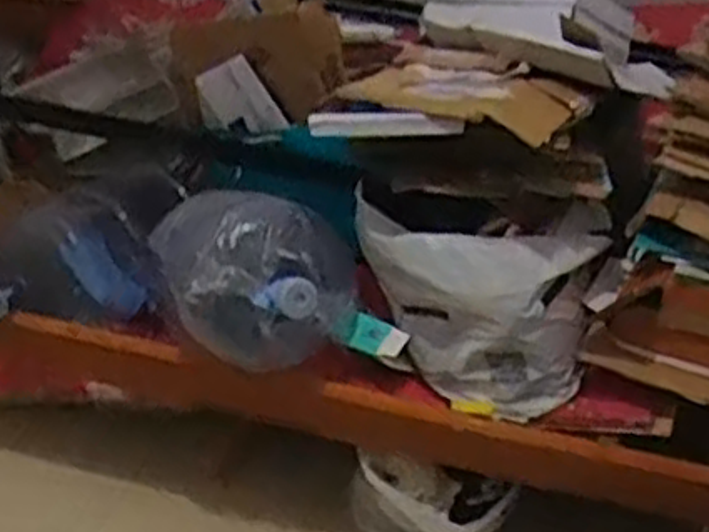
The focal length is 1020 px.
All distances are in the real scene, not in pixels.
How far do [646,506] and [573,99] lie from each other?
57.2cm

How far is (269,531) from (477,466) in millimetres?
423

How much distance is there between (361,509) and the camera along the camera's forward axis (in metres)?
1.594

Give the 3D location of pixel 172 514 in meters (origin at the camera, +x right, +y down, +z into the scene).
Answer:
(-0.316, 0.433, 1.785)

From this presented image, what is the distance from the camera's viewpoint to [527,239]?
139.8 cm

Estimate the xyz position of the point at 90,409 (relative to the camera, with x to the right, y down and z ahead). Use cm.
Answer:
(-45.7, 24.9, 178.1)

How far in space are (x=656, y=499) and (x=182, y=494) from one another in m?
0.854

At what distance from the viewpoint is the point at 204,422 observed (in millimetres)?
1763

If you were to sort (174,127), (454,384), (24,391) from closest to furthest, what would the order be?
(454,384) < (24,391) < (174,127)

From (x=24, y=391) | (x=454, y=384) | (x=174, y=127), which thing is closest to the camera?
(x=454, y=384)

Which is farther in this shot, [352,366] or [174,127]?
[174,127]

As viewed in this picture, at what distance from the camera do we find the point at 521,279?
1380 millimetres

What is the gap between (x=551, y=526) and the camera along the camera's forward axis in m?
1.506

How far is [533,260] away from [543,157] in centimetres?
15.5

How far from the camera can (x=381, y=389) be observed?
4.790 feet

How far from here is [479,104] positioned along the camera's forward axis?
1.312 m

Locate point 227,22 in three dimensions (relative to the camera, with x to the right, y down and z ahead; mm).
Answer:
(-207, -398, 1675)

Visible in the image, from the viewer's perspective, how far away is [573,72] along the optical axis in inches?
57.01

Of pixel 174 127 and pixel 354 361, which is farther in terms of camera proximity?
pixel 174 127

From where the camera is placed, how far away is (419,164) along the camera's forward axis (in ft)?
4.548

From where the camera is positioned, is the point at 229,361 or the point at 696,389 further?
the point at 229,361

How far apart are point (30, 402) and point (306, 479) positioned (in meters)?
0.498

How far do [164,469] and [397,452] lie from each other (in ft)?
1.684
